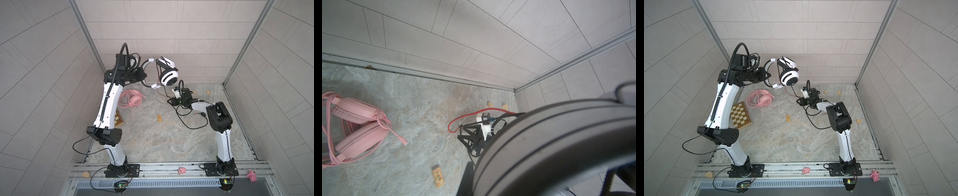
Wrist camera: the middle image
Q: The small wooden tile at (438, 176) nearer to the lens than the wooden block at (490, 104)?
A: yep
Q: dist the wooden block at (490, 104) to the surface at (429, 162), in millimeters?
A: 431 millimeters
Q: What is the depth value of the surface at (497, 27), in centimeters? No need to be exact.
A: 37 centimeters
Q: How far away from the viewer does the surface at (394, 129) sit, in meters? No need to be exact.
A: 0.39 meters
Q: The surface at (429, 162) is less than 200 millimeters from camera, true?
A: nope
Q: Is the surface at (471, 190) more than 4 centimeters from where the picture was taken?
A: yep
